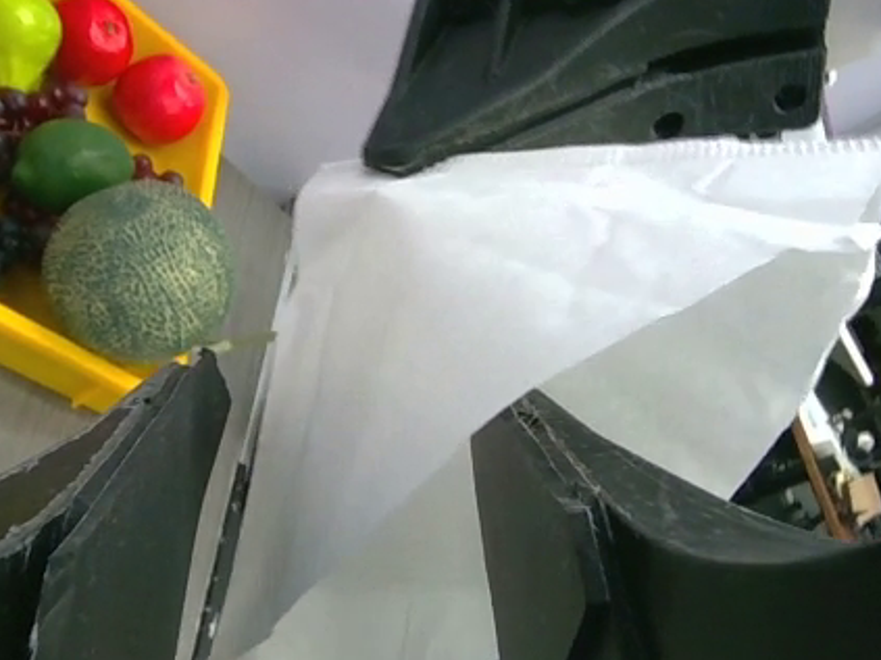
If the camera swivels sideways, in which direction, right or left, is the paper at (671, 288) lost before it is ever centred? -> left
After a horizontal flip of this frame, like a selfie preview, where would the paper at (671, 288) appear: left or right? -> left
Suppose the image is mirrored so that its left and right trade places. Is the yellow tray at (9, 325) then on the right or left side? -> right
